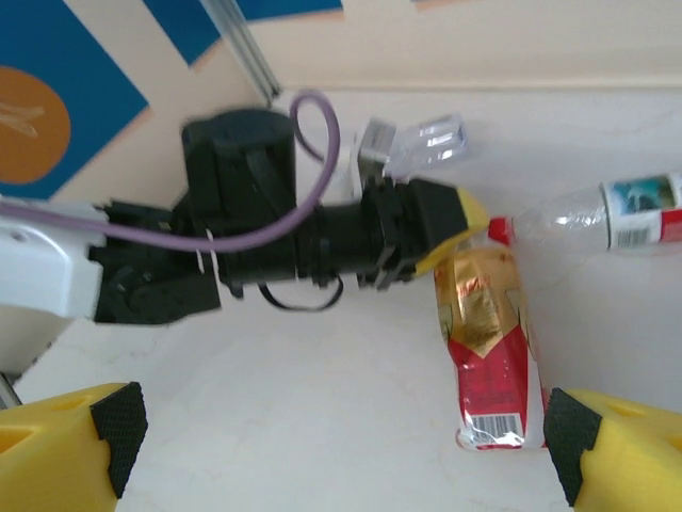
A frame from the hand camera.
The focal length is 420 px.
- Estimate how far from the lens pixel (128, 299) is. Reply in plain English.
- Pixel (128, 299) appears at a camera distance of 25.8 cm.
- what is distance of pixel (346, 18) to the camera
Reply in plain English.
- The picture puts pixel (346, 18) at a depth of 67.0 cm.
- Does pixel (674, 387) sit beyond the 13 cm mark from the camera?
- Yes.
